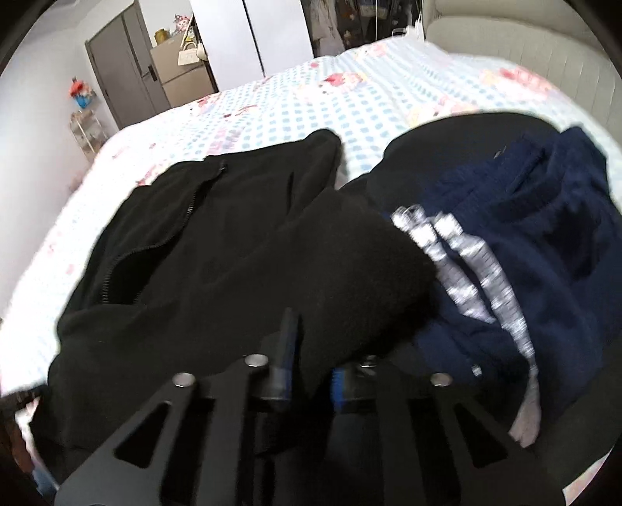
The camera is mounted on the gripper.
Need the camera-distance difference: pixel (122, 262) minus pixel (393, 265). 132 millimetres.
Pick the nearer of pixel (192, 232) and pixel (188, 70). Pixel (192, 232).
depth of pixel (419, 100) 351 millimetres.
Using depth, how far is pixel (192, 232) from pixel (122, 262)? 104 millimetres.
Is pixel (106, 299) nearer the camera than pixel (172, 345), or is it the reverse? Pixel (172, 345).
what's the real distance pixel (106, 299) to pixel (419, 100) 595 millimetres.
